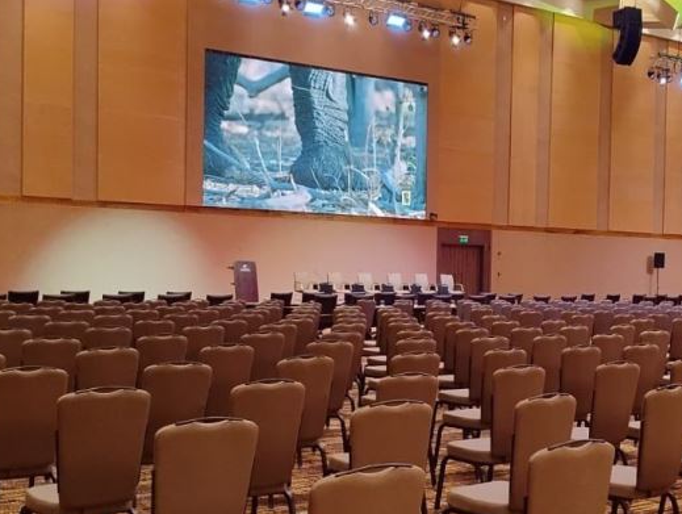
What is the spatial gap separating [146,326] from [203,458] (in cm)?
529

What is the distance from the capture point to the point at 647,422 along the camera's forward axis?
4475 millimetres

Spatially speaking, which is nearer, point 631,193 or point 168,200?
point 168,200

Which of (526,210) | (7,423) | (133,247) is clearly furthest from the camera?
(526,210)

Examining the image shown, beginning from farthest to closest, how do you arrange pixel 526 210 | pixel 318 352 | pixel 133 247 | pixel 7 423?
pixel 526 210
pixel 133 247
pixel 318 352
pixel 7 423

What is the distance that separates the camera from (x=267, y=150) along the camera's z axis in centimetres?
2043

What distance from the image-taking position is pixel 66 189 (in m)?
18.8

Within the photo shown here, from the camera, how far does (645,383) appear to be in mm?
6857

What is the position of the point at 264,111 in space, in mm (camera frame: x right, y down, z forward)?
(-1415, -2812, 20430)

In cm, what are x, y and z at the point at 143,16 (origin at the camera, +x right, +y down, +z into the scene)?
(-347, -432, 1943)

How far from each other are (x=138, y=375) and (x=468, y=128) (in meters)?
17.0

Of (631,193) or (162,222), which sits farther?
(631,193)

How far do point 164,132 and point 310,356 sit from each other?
46.0 feet

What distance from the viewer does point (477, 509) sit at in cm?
431

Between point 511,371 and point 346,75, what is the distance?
16.4 m

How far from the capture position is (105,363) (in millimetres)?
6298

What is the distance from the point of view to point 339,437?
27.3 feet

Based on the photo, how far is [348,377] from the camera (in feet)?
23.6

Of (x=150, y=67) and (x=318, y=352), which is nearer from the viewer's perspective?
(x=318, y=352)

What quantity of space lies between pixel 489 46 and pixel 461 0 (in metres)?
1.21

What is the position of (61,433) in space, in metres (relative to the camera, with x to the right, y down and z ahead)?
(-1.09, 0.70, 4.24)

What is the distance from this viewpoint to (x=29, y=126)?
18563mm

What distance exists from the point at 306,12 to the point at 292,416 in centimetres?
1554
